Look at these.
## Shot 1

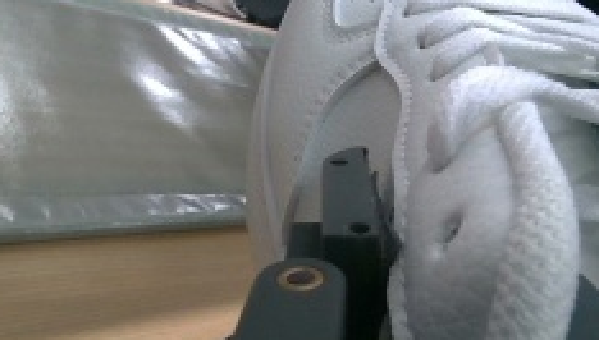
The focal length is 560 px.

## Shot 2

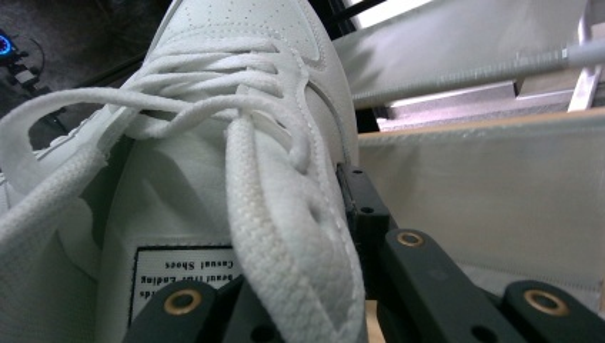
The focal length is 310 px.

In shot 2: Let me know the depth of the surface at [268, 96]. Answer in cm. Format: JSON {"answer_cm": 9.4}
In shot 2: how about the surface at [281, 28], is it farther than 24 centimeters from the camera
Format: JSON {"answer": false}
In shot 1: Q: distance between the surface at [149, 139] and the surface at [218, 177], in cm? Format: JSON {"answer_cm": 5.0}
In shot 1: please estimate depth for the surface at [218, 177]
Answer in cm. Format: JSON {"answer_cm": 37.6}
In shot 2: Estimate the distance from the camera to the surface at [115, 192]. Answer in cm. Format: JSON {"answer_cm": 9.8}
